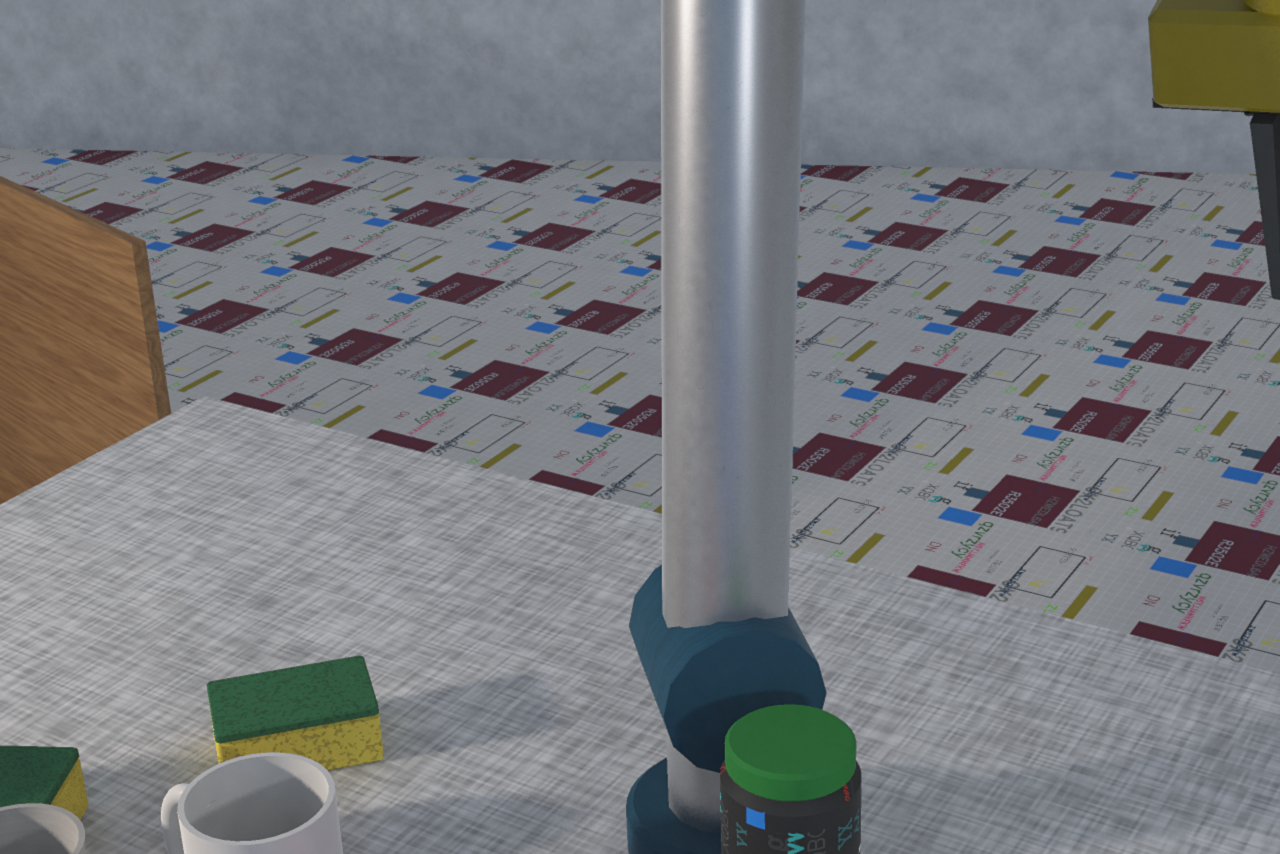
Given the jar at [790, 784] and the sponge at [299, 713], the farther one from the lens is the sponge.
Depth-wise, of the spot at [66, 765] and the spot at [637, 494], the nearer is the spot at [66, 765].
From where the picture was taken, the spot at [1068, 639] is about 1262 millimetres away.
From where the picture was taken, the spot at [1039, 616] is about 1289 millimetres away.
